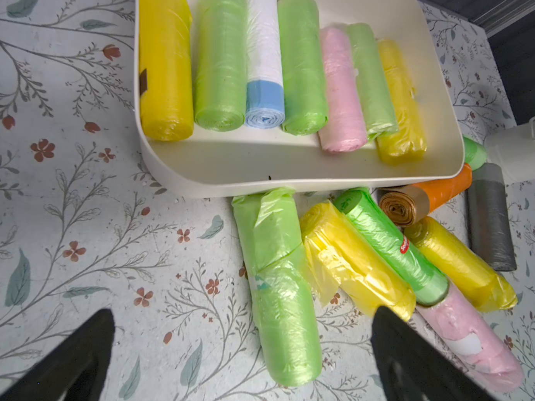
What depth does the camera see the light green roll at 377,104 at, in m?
About 0.304 m.

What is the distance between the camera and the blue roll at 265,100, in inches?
It's about 9.8 in away.

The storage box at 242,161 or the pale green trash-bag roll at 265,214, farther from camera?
The storage box lies farther out.

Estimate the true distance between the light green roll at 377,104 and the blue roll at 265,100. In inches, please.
5.7 in or so.

